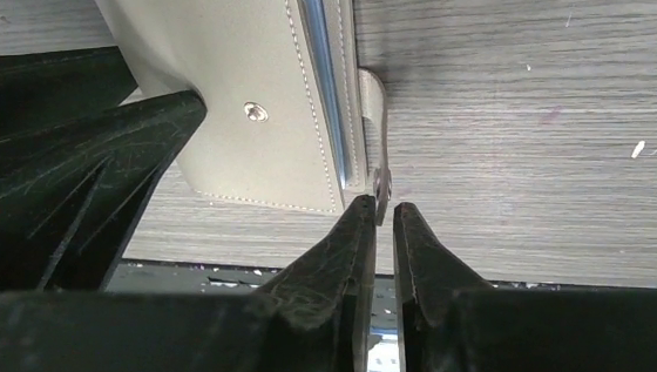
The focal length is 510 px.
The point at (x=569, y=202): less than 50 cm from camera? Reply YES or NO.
YES.
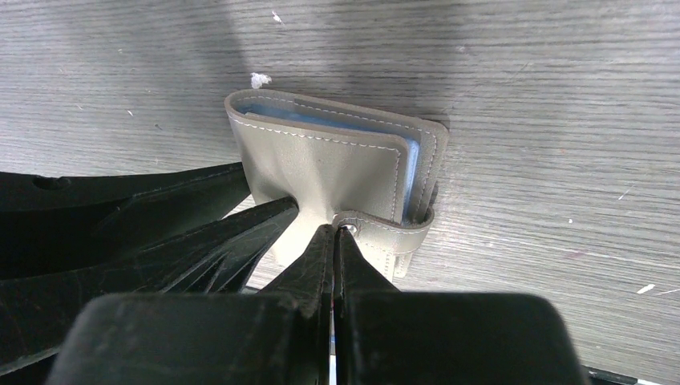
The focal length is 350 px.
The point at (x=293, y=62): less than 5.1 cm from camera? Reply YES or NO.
NO.
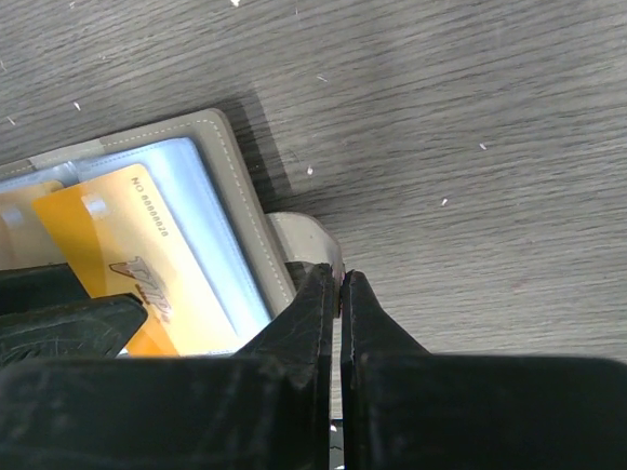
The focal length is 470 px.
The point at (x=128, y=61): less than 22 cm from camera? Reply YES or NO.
YES.
